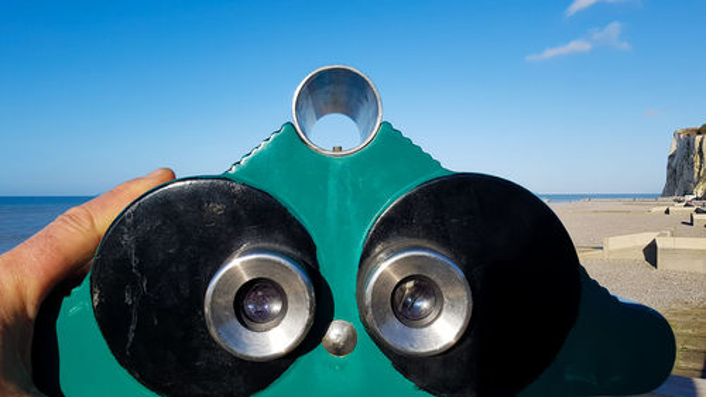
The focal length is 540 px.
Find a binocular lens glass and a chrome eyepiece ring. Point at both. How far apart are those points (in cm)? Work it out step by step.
Binocular lens glass: at (415, 300), depth ≈ 23.0 cm
Chrome eyepiece ring: at (415, 303), depth ≈ 23.0 cm
Difference in the image plane ≈ 0.1 cm
Depth difference = 23.0 - 23.0 = 0.0 cm
Total distance = √(difference in the image plane² + depth difference²) = √(0.1² + 0.0²) = 0.1 cm
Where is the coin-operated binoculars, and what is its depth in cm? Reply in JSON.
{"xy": [349, 279], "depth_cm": 24.8}
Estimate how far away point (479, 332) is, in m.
0.230
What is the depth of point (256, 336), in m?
0.222
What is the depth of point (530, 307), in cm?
23.1
